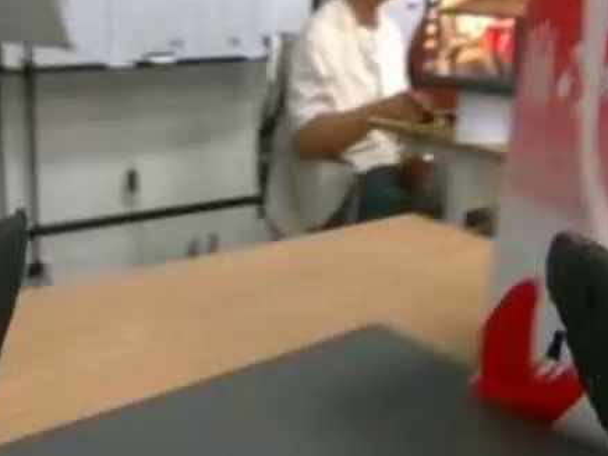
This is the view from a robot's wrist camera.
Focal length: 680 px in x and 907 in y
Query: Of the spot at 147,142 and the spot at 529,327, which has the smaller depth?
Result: The spot at 529,327
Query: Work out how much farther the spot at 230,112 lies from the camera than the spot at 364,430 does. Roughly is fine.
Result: 2914 mm
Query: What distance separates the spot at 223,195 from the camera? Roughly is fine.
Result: 3464 mm
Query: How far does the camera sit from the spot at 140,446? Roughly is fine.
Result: 439 mm
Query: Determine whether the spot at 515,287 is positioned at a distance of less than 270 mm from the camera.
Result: No
